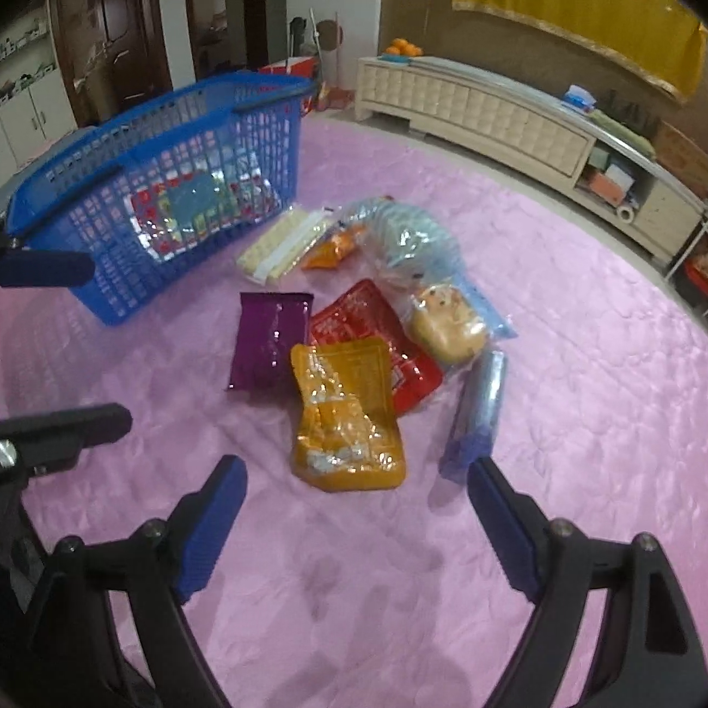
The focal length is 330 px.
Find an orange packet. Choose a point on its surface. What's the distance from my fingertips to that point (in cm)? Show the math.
Where the fingertips would meet: pixel (360, 461), depth: about 12.9 cm
Orange packet: pixel (347, 446), depth: about 17.3 cm
Ahead = object depth - fingertip depth = 17.3 - 12.9 = 4.4 cm
Right of the fingertips: about -0.6 cm
Down from the fingertips: about 0.4 cm
Total distance = sqrt(ahead^2 + right^2 + down^2) = sqrt(4.4^2 + (-0.6)^2 + 0.4^2) = 4.5 cm
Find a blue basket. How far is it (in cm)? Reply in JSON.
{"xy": [232, 121], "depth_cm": 16.2}
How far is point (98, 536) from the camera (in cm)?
14.0
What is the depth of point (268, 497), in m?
0.17
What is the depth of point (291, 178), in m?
0.26
